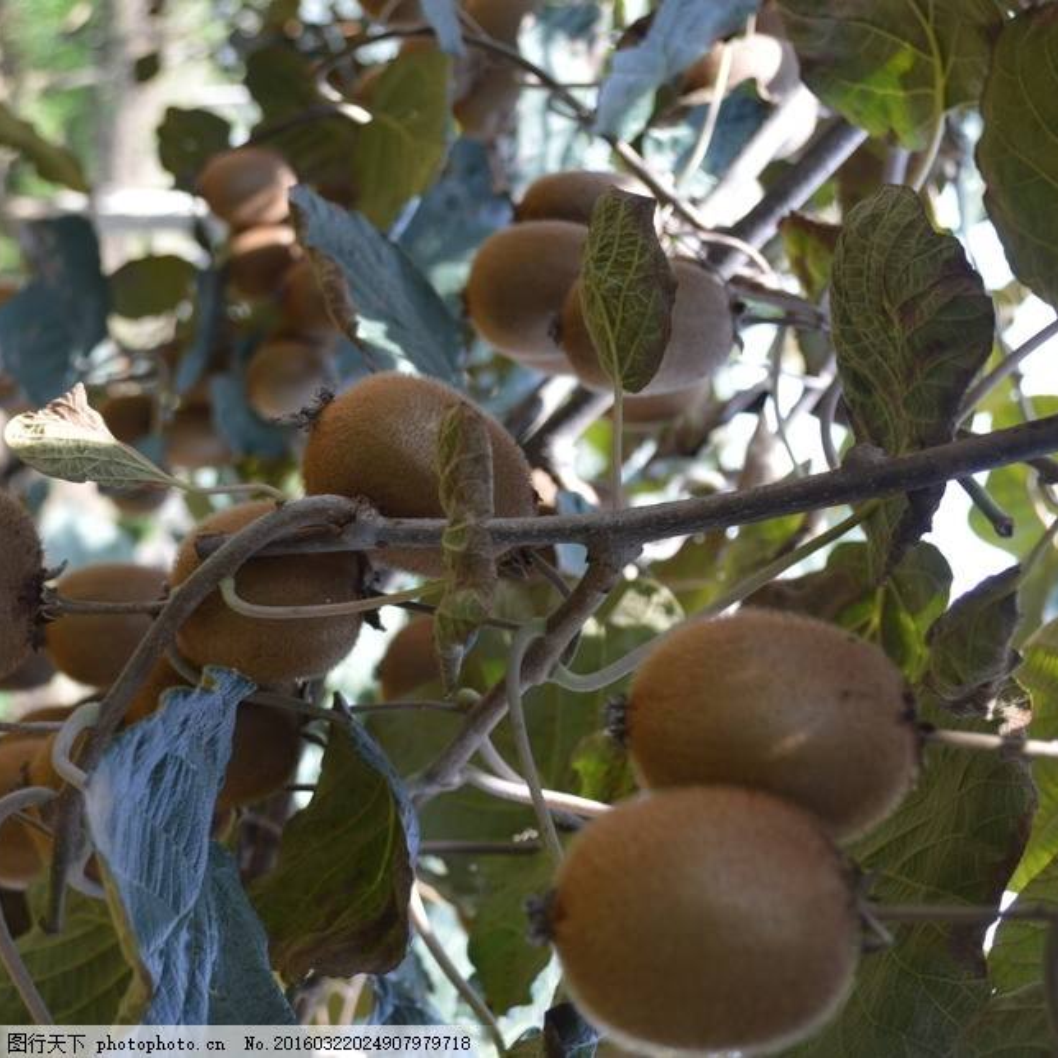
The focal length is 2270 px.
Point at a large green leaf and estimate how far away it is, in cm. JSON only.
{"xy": [401, 133], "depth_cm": 90.6}
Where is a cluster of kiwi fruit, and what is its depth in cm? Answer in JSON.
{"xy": [733, 838], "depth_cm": 45.2}
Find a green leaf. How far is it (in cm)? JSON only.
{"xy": [904, 342], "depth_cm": 54.6}
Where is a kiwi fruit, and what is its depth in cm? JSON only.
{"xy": [707, 922], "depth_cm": 44.6}
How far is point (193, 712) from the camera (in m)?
0.532
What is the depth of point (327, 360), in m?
0.964
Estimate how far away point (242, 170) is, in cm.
98.9
